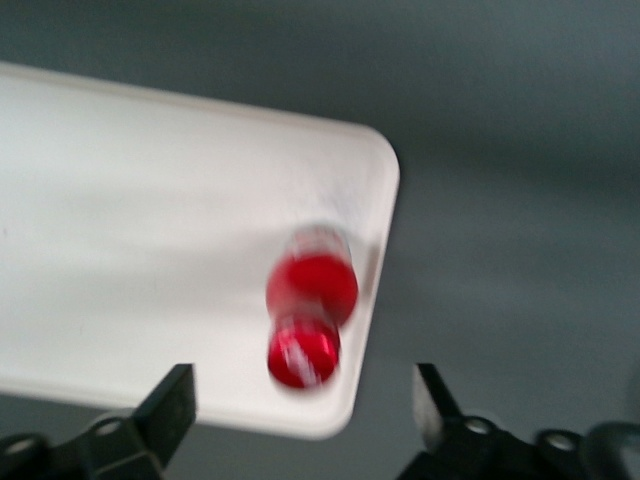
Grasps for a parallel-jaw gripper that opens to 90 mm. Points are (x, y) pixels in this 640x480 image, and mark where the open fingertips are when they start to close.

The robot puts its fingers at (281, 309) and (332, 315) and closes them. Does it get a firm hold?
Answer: No

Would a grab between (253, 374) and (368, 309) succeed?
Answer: Yes

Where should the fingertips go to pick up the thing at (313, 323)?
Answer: [[255, 309], [358, 316]]

